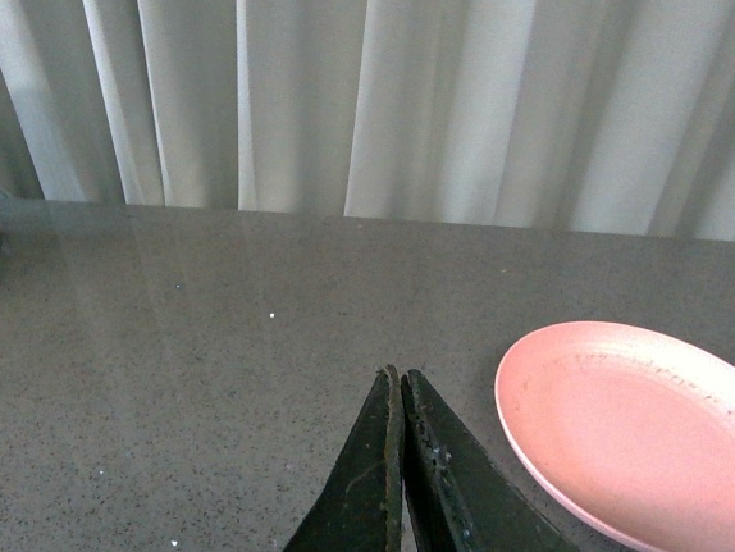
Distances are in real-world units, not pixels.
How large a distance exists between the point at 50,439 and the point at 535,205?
621 mm

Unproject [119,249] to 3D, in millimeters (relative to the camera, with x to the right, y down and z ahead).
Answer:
(-317, -34, 640)

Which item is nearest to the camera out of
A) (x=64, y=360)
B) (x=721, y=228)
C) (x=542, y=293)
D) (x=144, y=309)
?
(x=64, y=360)

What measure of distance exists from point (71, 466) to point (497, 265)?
1.568 feet

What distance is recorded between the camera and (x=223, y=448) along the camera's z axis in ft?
1.232

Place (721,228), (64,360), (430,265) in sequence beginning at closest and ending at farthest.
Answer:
(64,360)
(430,265)
(721,228)

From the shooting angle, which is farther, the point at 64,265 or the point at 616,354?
the point at 64,265

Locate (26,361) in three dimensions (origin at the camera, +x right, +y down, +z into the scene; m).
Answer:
(-0.312, 0.078, 0.452)

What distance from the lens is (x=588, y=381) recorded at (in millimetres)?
445

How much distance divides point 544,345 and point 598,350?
0.176ft

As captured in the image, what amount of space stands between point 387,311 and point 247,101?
0.320 metres

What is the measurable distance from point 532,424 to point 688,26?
0.476m

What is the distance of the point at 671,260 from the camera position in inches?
25.50

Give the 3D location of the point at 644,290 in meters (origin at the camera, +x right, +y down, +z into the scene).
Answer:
(0.313, 0.016, 0.584)

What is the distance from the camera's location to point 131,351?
1.535 ft

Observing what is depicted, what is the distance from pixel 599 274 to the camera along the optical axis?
2.000 ft

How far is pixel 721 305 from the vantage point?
0.560 meters

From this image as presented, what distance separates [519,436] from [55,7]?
0.711 meters

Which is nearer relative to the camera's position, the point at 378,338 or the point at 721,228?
the point at 378,338

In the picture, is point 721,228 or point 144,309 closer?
point 144,309

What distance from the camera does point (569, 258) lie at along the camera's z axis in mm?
646

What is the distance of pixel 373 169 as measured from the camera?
0.689m

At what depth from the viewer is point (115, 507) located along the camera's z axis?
0.331m
